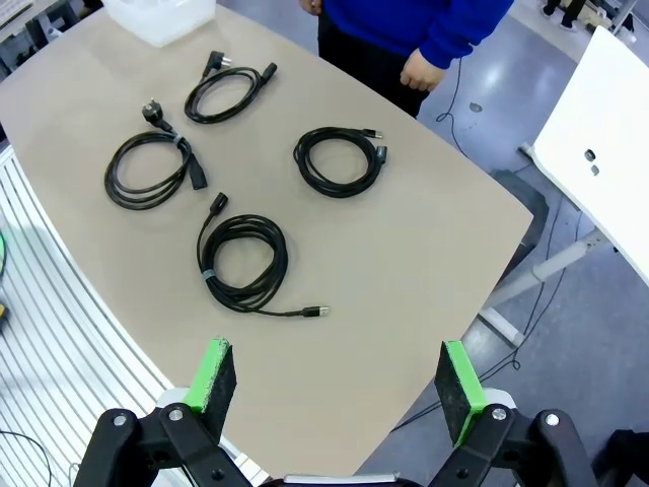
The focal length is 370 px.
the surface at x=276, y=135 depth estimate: 60.6 cm
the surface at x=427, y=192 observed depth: 59.1 cm
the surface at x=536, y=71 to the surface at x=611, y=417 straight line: 226.8 cm
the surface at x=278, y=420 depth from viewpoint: 44.4 cm
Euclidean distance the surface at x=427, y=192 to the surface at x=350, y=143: 15.4 cm
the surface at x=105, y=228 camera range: 51.8 cm
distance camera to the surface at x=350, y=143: 61.3 cm
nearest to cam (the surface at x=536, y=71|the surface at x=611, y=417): the surface at x=611, y=417
